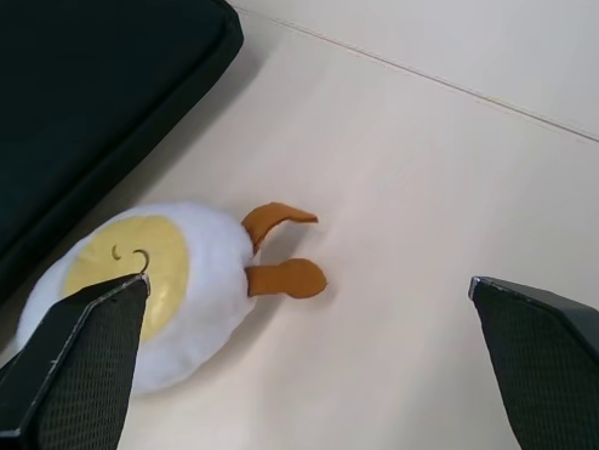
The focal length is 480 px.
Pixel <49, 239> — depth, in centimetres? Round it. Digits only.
17

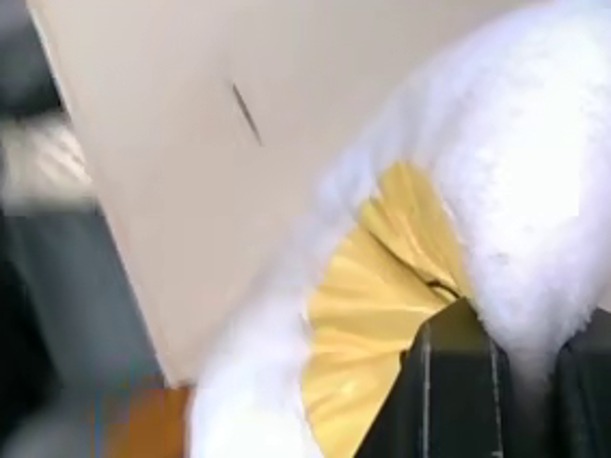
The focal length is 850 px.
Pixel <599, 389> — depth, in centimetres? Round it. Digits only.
7

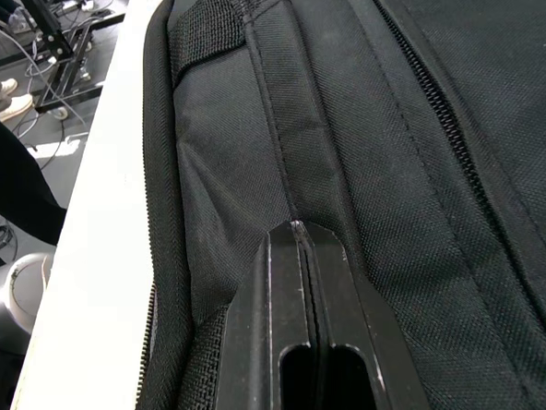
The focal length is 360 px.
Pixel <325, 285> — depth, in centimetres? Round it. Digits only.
7

